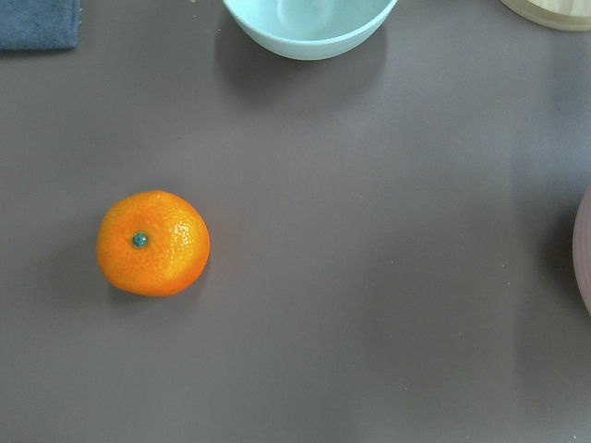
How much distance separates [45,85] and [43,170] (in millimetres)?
72

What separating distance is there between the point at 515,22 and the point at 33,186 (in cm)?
39.9

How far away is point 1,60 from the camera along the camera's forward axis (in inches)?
13.90

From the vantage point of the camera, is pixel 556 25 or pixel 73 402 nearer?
pixel 73 402

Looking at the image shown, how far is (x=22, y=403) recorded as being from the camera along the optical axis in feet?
0.992

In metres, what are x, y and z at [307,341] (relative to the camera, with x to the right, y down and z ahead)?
(0.007, 0.085, 0.302)

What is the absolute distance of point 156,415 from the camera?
297 mm

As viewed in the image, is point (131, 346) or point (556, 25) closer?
point (131, 346)

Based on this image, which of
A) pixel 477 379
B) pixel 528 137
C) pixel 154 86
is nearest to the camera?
pixel 477 379

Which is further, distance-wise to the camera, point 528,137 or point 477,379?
point 528,137

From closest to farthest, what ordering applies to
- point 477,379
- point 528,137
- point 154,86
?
1. point 477,379
2. point 528,137
3. point 154,86

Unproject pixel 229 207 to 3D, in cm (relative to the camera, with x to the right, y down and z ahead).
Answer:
(-5.1, -1.0, 32.1)

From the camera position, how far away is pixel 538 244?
305 mm

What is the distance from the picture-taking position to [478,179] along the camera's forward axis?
31.6 centimetres

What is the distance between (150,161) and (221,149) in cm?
5.6

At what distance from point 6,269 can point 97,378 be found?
0.357 feet

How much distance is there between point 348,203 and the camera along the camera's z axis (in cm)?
31.7

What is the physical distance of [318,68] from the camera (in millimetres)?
337

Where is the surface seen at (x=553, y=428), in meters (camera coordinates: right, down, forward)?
(0.172, 0.140, 0.284)

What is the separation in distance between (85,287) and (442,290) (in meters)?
0.260

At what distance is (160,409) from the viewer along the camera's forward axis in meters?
0.298

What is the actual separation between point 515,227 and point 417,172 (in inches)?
3.15

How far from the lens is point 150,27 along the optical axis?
1.154ft
